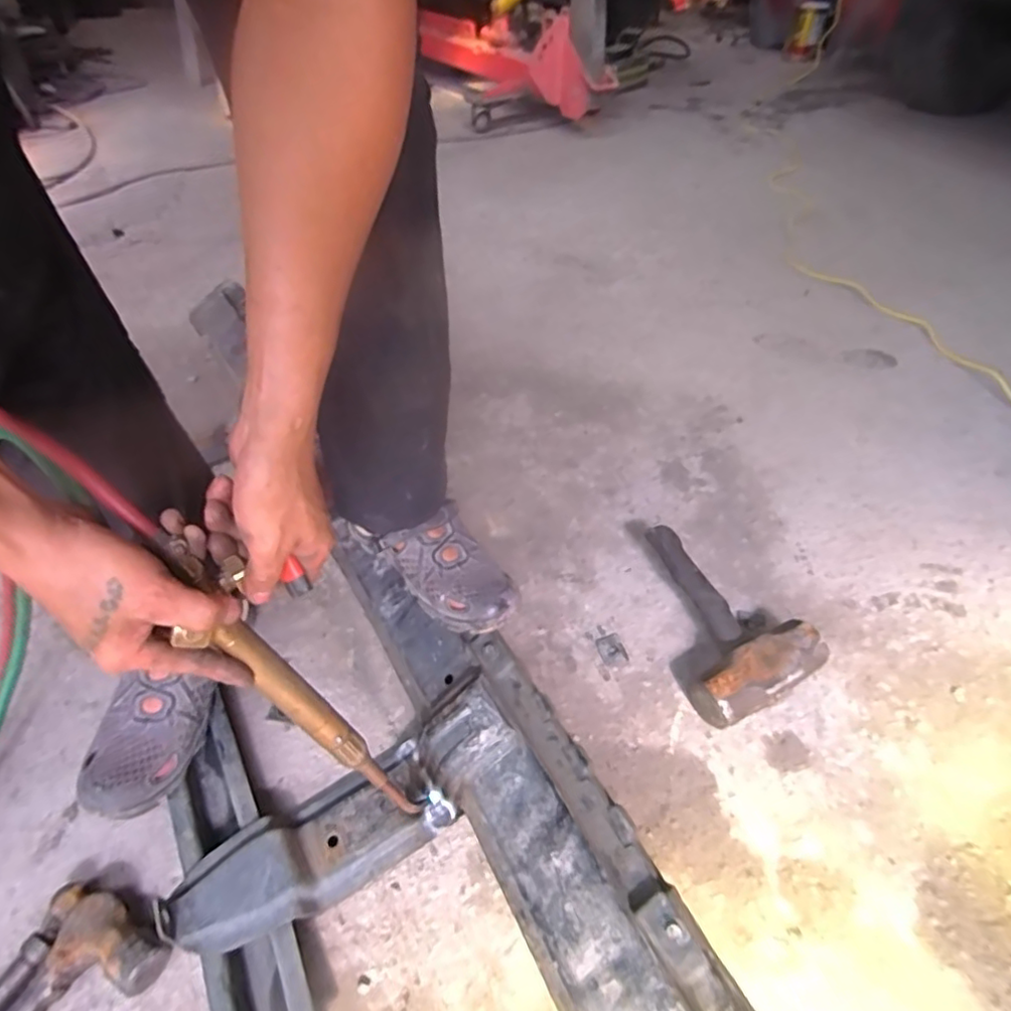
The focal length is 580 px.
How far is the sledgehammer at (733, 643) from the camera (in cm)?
72.4
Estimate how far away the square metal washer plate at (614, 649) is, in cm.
71.9
